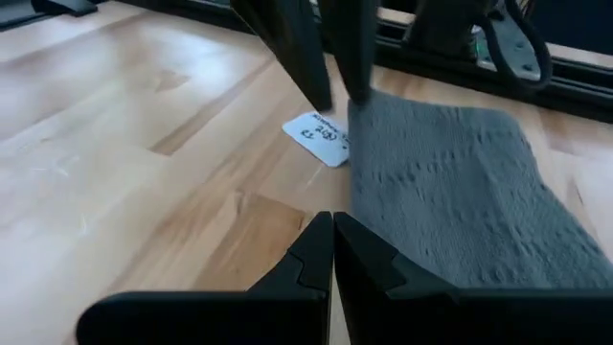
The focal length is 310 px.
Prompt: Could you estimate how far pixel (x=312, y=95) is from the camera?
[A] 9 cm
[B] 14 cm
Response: [B] 14 cm

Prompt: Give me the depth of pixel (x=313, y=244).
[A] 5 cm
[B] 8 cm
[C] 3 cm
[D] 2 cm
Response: [B] 8 cm

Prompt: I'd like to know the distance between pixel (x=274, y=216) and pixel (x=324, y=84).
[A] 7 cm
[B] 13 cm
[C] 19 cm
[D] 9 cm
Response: [A] 7 cm

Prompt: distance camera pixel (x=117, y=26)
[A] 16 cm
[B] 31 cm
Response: [B] 31 cm

